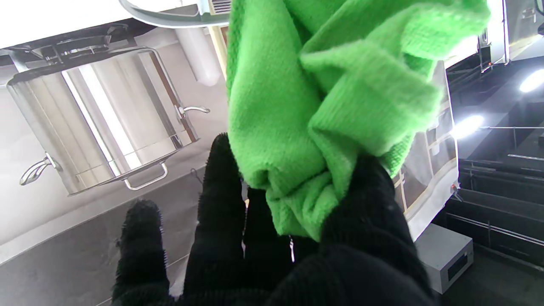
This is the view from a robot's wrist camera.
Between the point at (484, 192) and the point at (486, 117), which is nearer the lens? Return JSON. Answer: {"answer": "point at (484, 192)"}
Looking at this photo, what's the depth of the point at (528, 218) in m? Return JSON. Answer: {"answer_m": 2.14}
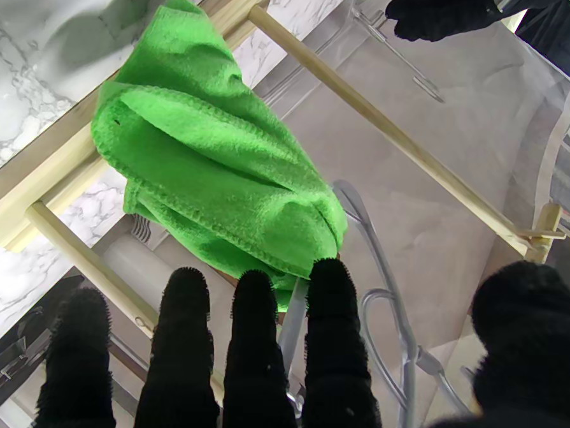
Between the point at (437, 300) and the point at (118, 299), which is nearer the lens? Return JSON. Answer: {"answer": "point at (118, 299)"}
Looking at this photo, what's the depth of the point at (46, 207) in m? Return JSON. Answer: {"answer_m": 0.23}
